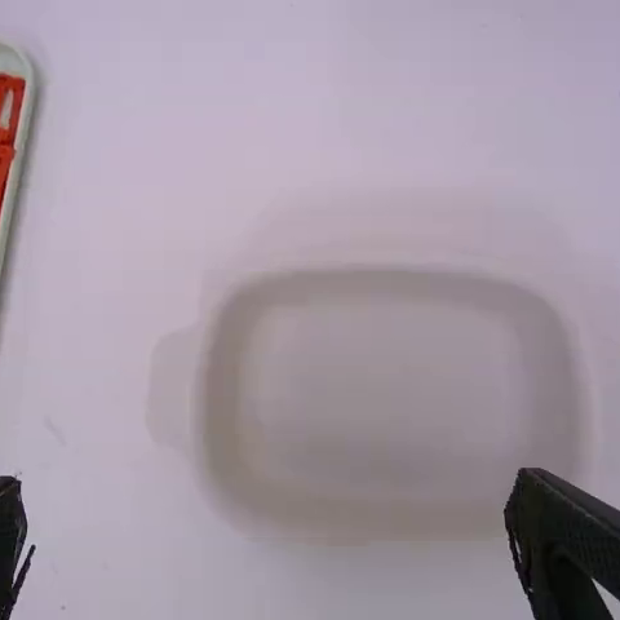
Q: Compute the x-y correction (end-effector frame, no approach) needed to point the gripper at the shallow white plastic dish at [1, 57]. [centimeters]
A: Left by 18.5 cm; up by 8.2 cm
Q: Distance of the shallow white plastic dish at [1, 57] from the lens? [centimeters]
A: Approximately 34.7 cm
